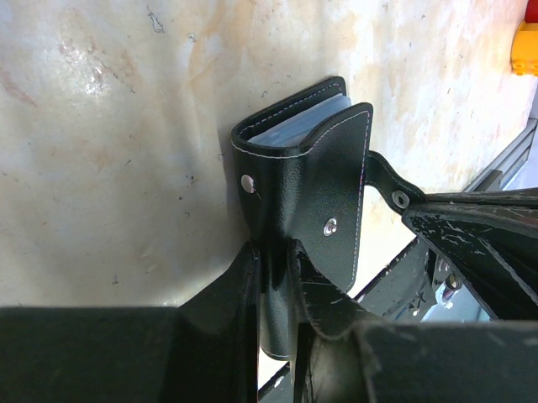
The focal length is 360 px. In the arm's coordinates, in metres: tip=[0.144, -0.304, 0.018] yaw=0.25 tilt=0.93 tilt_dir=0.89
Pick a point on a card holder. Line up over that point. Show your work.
Card holder: at (300, 180)
Spot straight below the gripper: (273, 248)
Error right in the picture ≈ -0.003 m
Error up in the picture ≈ 0.033 m
Picture right, in the arm's axes = (cos(yaw), sin(yaw)) = (cos(0.25), sin(0.25)) = (0.969, 0.247)
Picture up, in the arm's axes = (-sin(yaw), cos(yaw)) = (-0.247, 0.969)
Move = error right × picture right + error up × picture up = -0.003 × (0.969, 0.247) + 0.033 × (-0.247, 0.969) = (-0.011, 0.031) m
Goal = tip + move = (0.144, -0.304) + (-0.011, 0.031) = (0.133, -0.273) m
Length of the move = √((-0.011)² + 0.031²) = 0.033 m
Lined up before moving (within 0.02 m)? 0.033 ≥ 0.02, so no
